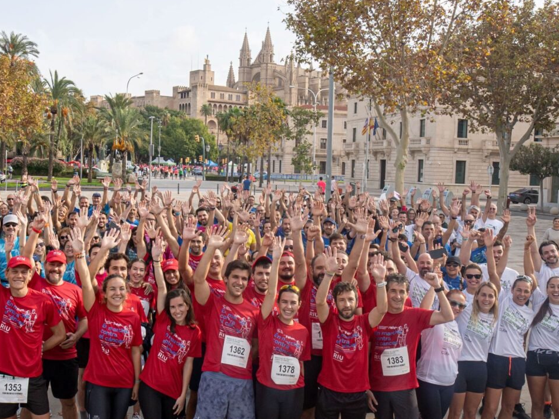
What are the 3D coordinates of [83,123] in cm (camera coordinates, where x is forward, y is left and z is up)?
(5395, 1819, 800)

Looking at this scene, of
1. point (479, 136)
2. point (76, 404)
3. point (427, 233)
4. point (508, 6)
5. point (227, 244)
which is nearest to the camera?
point (76, 404)

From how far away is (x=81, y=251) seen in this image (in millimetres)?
4763

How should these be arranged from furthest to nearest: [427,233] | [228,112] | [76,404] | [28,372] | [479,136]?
[228,112]
[479,136]
[427,233]
[76,404]
[28,372]

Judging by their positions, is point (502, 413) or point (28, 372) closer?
point (28, 372)

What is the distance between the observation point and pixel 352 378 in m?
4.69

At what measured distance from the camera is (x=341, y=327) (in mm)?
4737

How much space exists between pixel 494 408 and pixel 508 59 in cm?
2571

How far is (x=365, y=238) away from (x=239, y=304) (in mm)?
1242

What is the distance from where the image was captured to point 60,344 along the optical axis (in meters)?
4.75

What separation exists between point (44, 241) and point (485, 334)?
469 centimetres

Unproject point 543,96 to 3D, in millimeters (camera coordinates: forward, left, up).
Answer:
(30240, -12979, 5568)

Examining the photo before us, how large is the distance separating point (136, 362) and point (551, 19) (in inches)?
1067

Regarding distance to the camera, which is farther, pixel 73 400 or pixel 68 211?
pixel 68 211

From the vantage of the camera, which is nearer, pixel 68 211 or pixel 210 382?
pixel 210 382

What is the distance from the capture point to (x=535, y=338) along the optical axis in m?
5.64

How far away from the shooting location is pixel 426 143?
5697 cm

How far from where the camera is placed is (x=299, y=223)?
216 inches

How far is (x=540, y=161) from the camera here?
41.2m

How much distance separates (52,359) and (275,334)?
1933 millimetres

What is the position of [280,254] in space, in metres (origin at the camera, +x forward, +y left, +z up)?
(4.89, -0.01, -0.37)

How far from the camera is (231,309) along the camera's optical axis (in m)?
4.73

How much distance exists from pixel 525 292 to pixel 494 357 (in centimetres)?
64
